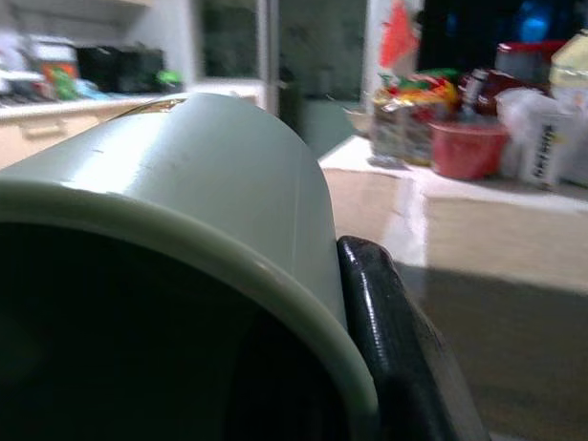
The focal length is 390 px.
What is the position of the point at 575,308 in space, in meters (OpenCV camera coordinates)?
(0.229, 0.072, 0.308)

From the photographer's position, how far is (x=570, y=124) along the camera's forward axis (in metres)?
0.52

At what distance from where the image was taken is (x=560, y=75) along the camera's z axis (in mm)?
590

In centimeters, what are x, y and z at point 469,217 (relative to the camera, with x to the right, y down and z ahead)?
(21.2, -0.4, 45.9)

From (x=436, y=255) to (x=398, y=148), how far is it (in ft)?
1.30

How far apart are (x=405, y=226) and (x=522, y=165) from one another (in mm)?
269

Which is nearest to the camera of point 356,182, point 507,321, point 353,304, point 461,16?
point 353,304

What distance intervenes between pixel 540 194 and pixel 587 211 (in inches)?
3.08

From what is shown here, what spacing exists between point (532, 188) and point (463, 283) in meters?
0.33

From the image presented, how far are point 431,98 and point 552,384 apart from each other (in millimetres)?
487

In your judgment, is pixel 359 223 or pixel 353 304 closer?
pixel 353 304

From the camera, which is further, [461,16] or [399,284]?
[461,16]

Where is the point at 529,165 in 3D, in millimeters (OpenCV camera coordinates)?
(346, -81, 558)

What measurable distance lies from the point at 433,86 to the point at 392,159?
0.16m

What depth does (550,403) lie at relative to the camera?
0.36m

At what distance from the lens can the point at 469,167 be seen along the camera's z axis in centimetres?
60.0

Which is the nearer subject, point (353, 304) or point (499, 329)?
point (353, 304)

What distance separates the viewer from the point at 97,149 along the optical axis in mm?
53

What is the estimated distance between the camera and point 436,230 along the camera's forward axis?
1.374ft

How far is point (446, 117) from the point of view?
2.210 ft

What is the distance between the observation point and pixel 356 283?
60mm

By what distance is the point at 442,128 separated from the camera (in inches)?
23.95

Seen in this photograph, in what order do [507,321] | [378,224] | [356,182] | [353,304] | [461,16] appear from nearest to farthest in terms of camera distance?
1. [353,304]
2. [507,321]
3. [378,224]
4. [356,182]
5. [461,16]
